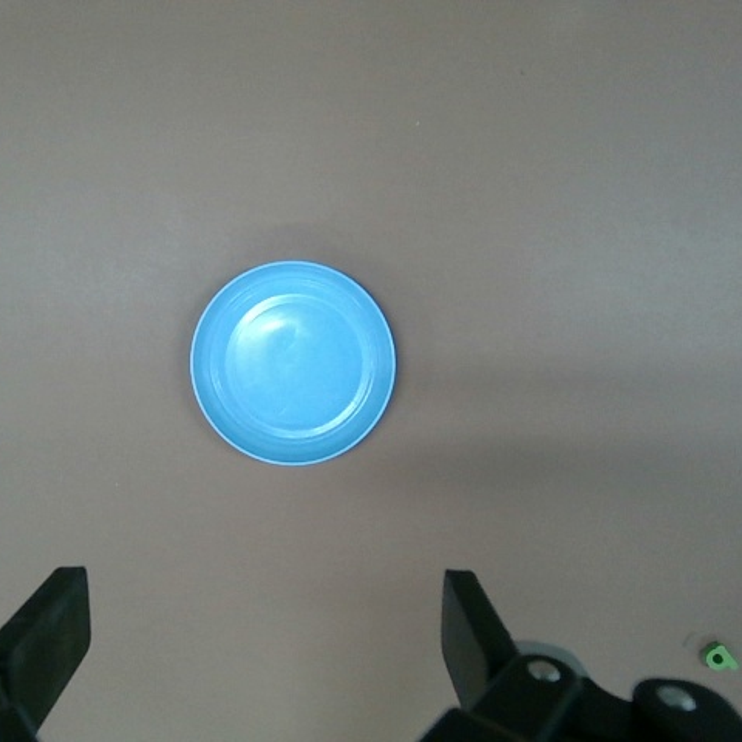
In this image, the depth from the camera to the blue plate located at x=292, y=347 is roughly 60.2 cm.
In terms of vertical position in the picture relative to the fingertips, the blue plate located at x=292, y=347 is further up.
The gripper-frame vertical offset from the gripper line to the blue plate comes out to 5.4 cm up.
